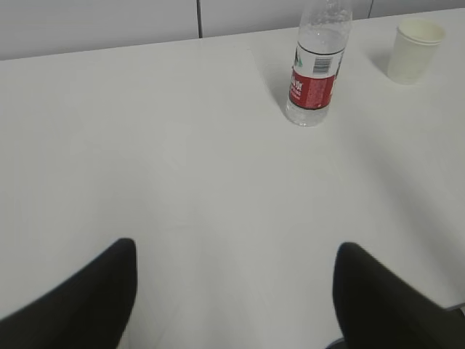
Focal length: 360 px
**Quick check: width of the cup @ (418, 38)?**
~0.061 metres

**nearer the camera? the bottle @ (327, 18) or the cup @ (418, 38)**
The bottle

